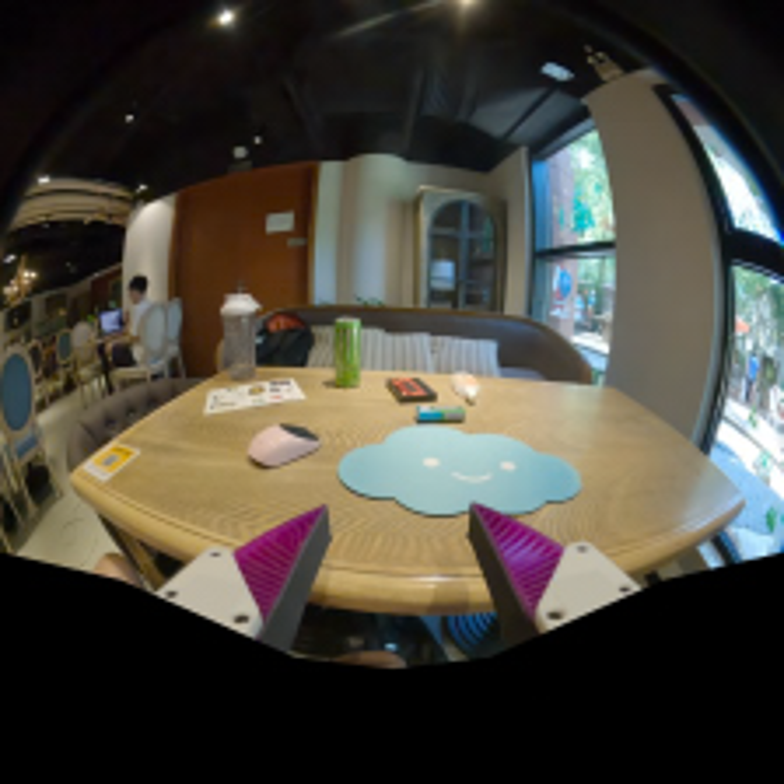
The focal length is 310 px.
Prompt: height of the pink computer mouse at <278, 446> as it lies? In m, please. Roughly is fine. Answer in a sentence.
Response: As it sits, the pink computer mouse at <278, 446> is 0.03 meters tall.

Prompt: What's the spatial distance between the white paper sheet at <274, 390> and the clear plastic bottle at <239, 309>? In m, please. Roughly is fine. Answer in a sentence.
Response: The clear plastic bottle at <239, 309> lies at a distance from the white paper sheet at <274, 390> of about 0.22 meters.

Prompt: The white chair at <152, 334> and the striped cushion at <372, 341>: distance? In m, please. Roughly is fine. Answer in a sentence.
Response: The real-world distance between the white chair at <152, 334> and the striped cushion at <372, 341> is approximately 2.19 meters.

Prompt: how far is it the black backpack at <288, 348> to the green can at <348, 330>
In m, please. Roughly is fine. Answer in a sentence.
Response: The Euclidean distance from the black backpack at <288, 348> to the green can at <348, 330> measures 1.01 meters.

